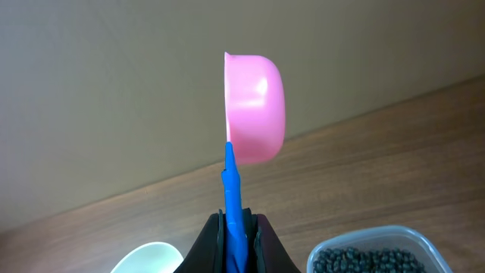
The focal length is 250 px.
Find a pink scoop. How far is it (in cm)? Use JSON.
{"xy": [253, 84], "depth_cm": 12.9}
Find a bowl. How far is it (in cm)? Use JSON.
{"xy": [389, 237], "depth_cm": 33.2}
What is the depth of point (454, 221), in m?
0.37
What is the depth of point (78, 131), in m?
0.56
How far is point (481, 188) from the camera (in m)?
0.38
